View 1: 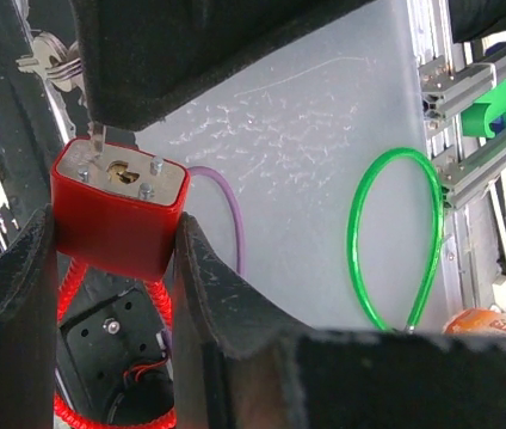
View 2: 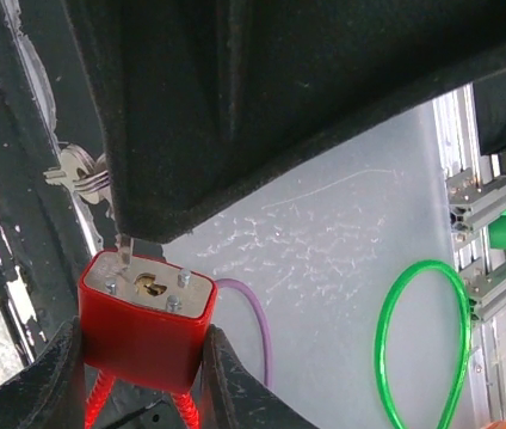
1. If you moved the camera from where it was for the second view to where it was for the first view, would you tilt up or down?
down
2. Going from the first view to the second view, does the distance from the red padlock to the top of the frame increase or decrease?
increase
